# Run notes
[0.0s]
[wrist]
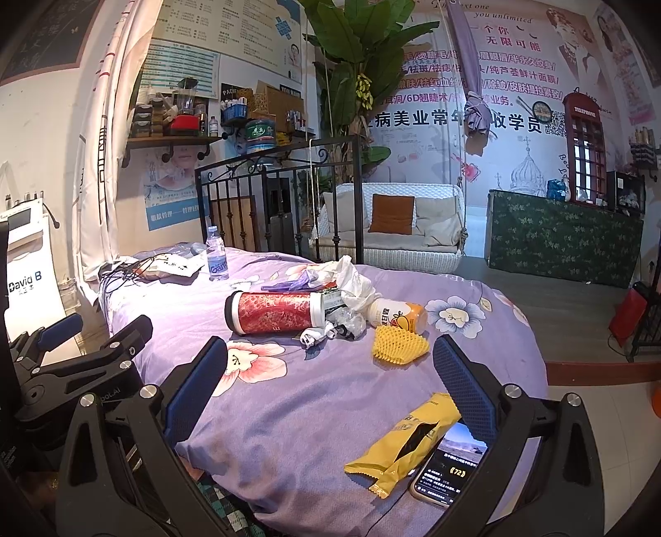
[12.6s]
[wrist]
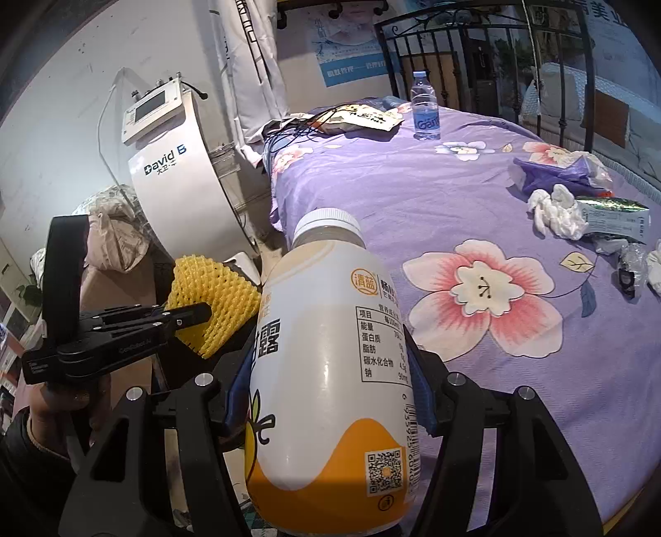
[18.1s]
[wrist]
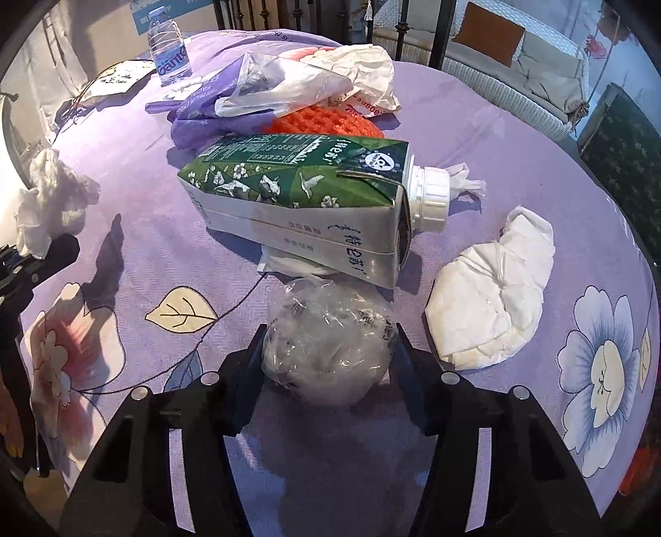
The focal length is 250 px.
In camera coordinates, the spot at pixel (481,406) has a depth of 61 mm.
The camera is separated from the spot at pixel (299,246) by 102 mm.
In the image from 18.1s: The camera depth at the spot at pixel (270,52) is 291 mm.
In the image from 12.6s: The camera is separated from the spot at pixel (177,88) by 711 mm.
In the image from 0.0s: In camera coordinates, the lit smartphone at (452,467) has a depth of 163 mm.
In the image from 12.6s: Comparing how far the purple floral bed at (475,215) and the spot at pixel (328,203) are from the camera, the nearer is the purple floral bed at (475,215).
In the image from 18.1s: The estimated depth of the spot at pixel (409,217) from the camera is 85 mm.
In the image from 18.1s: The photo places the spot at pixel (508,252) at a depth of 116 mm.
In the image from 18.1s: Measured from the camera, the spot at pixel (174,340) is 119 mm away.
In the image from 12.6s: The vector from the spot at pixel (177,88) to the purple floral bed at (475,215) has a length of 1151 mm.
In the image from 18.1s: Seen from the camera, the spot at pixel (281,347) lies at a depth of 93 mm.
